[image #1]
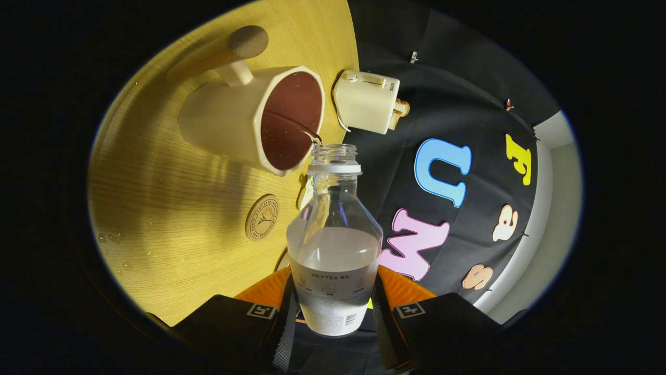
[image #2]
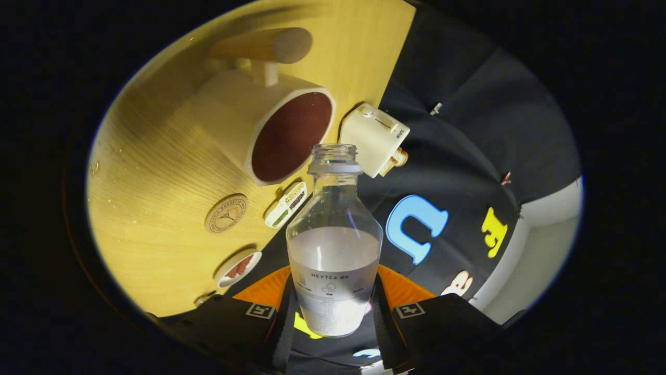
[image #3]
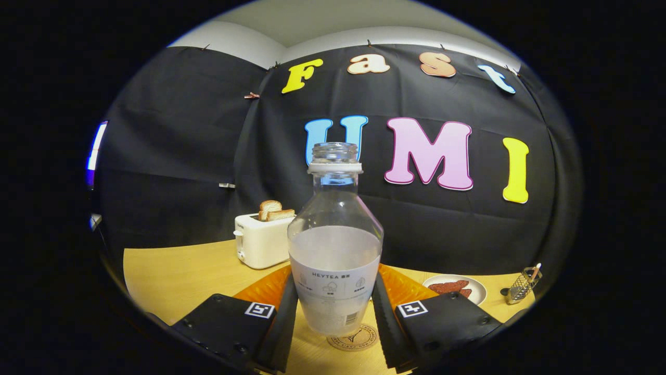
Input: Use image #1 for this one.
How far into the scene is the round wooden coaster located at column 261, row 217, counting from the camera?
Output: 25.0 centimeters
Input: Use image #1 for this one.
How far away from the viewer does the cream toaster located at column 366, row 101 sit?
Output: 34.1 centimeters
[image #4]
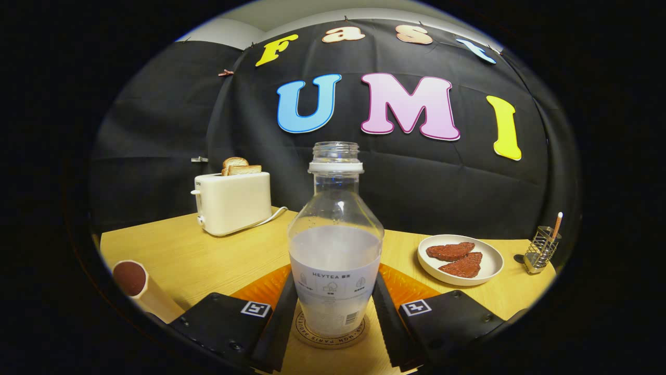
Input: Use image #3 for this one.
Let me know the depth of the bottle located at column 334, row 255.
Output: 8.6 centimeters
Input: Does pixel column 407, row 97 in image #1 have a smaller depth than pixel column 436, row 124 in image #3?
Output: nope
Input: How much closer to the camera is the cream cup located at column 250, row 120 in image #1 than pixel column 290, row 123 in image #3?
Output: 75.9 centimeters
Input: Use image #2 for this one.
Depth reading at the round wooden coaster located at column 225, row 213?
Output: 22.4 centimeters
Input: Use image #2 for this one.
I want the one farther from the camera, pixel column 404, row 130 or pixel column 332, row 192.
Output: pixel column 404, row 130
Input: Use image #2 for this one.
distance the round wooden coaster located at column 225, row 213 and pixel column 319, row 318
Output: 21.8 centimeters
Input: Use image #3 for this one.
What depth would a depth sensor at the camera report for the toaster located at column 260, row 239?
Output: 39.8 centimeters
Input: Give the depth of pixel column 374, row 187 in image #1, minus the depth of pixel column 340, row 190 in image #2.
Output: 58.6 centimeters
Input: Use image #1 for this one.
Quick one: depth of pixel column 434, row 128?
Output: 64.4 centimeters
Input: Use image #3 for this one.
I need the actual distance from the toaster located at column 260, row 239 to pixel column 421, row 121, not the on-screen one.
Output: 70.3 centimeters
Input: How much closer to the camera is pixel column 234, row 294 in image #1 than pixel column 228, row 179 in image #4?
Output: 14.0 centimeters
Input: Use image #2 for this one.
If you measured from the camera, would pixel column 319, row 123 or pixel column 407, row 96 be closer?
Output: pixel column 319, row 123
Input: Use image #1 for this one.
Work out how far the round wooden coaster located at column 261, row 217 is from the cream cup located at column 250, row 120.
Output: 22.5 centimeters
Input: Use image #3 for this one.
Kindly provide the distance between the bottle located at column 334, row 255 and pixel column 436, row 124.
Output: 66.1 centimeters
